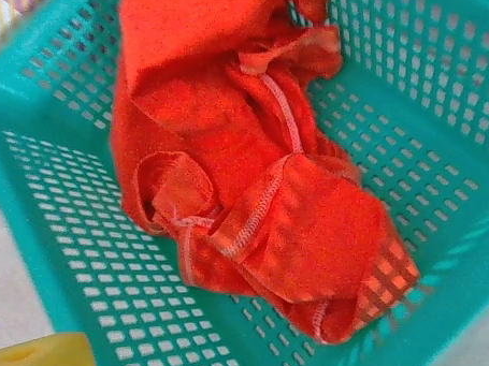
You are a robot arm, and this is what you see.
Question: If the basket at <472, 74> were pushed to the left in the image, would it end up nearer the photo's centre?
Answer: Yes

Question: If the image centre were the origin and the x-axis pointed right, would the basket at <472, 74>'s x value be negative or positive?
Answer: Positive

